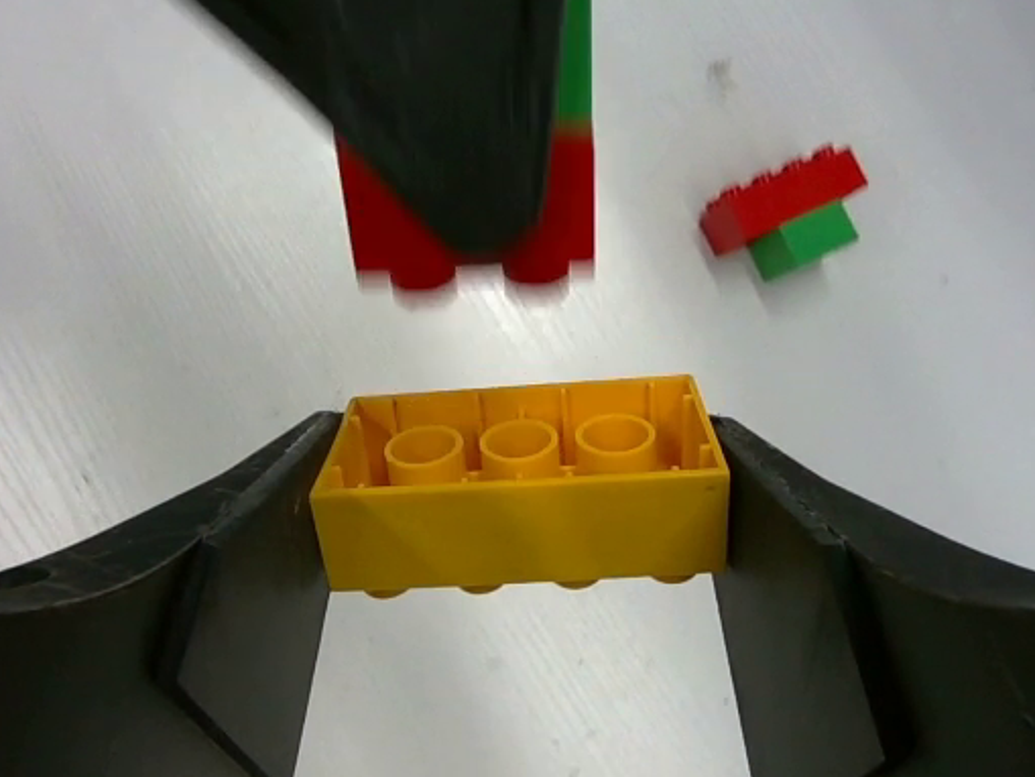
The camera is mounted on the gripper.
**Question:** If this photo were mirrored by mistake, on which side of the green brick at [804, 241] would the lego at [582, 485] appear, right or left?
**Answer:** right

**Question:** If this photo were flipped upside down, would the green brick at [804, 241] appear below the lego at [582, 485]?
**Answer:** yes

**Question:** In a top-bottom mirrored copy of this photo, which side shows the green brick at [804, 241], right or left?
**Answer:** right

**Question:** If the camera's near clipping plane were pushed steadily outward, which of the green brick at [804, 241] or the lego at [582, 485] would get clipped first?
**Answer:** the lego

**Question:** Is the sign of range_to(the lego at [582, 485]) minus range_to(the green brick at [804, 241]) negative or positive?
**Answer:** negative

